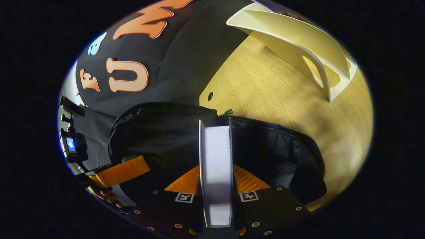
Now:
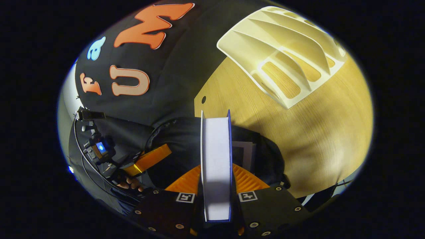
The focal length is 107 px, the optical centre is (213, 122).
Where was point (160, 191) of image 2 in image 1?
on the gripper
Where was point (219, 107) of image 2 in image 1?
[230, 103]
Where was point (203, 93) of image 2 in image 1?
[209, 88]
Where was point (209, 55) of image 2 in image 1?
[216, 45]
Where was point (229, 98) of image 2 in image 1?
[242, 91]
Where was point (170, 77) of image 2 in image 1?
[171, 70]
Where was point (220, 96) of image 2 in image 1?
[230, 89]
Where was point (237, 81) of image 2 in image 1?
[252, 70]
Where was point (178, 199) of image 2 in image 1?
on the gripper
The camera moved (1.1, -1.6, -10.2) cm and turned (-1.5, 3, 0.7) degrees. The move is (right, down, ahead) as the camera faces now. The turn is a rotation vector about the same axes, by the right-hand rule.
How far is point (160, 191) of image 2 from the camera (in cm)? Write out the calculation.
In image 1: it moves with the camera, so can't triangulate
Depth by eye: about 6.3 cm
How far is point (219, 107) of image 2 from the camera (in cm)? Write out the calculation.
In image 1: (230, 103)
Lens distortion: small
Without the rotation = (230, 103) rotated by (1.5, -3, -0.7) degrees = (224, 100)
Shift in y = 100 - 107 = -7 px, too small to triangulate
Depth by eye: about 50.0 cm
